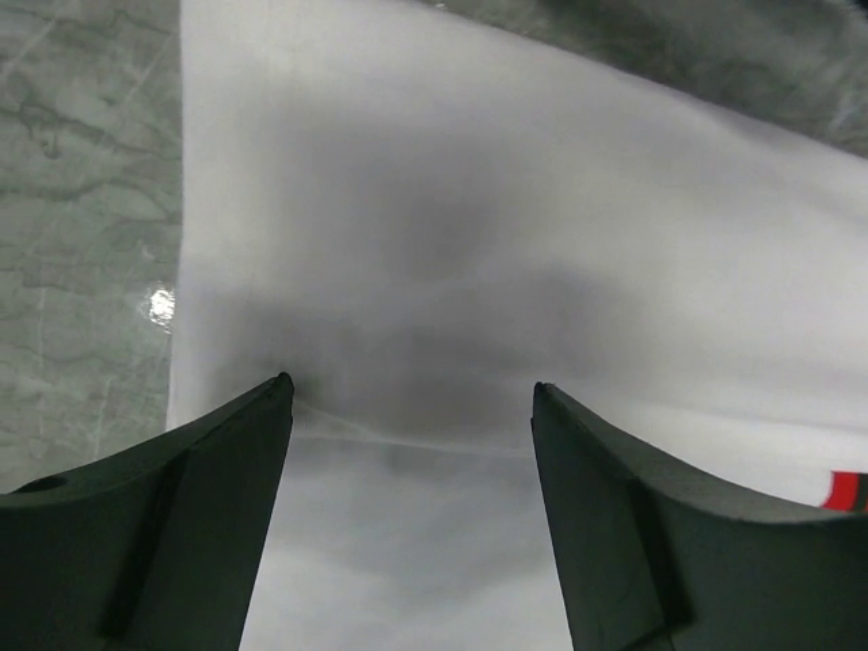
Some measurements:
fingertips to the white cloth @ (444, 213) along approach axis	38 millimetres
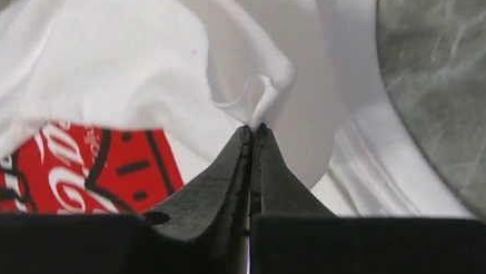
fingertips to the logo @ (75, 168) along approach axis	74 millimetres
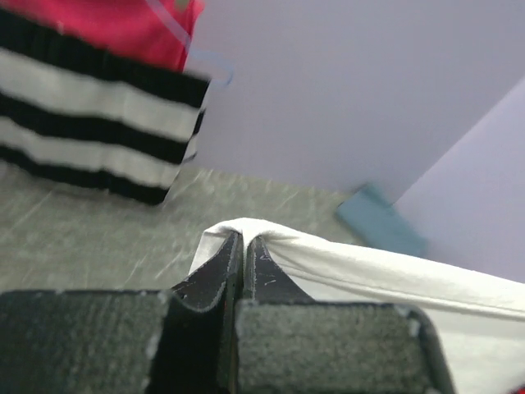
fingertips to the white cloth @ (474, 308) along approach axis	8 millimetres
